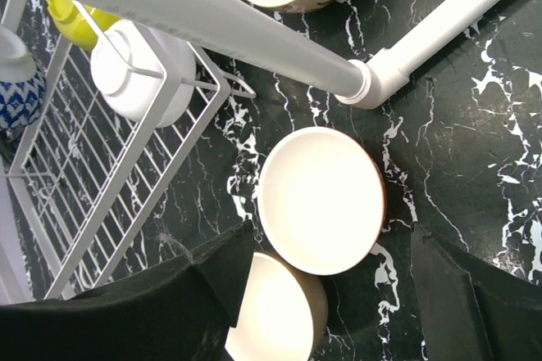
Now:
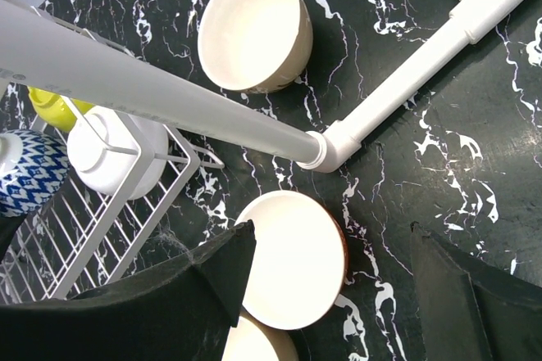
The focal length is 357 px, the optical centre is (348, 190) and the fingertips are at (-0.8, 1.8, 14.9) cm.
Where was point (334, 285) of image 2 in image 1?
[369, 237]
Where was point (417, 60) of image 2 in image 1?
out of view
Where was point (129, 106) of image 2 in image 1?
[139, 13]
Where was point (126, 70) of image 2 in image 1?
out of view
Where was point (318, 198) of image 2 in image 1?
[356, 137]
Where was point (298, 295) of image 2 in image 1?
[330, 240]
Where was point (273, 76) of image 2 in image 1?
out of view
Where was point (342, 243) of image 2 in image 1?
[382, 189]
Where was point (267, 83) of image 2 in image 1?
[304, 0]
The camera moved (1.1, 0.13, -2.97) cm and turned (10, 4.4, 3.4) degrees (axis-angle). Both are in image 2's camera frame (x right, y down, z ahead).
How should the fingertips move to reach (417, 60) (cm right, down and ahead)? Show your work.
Same point in image 1: out of view, so can't triangulate
Depth ≈ 29.7 cm
Right of the camera = (x - centre x) * depth / focal length = (417 - 348) * 29.7 / 357 = 5.7 cm
Down from the camera = (y - centre y) * depth / focal length = (60 - 190) * 29.7 / 357 = -10.8 cm
From the fingertips = (right, down, depth) - fingertips = (5.7, -10.8, 29.7) - (-0.8, 1.8, 14.9) = (6.5, -12.6, 14.8) cm
Between the fingers? no
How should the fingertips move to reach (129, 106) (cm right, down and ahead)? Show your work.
Same point in image 1: (139, 13)
Lens distortion: small
Corrected for the turn = (139, 13) rotated by (-10, -4.4, -3.4) degrees = (108, 92)
Parallax in x = 108 - 129 = -21 px
Pixels from centre = 108 - 348 = -240 px
Depth = (focal length * move right - pixels from centre * move ahead) / parallax = (357 * 1.1 - (-240) * (-2.97)) / (-21) = (392.7 - 712.8) / (-21) = -320.1 / (-21) = 15.2 cm
Right of the camera = (x - centre x) * depth / focal length = (129 - 348) * 15.2 / 357 = -9.3 cm
Down from the camera = (y - centre y) * depth / focal length = (106 - 190) * 15.2 / 357 = -3.6 cm
From the fingertips = (right, down, depth) - fingertips = (-9.3, -3.6, 15.2) - (-0.8, 1.8, 14.9) = (-8.5, -5.4, 0.3) cm
Between the fingers? no
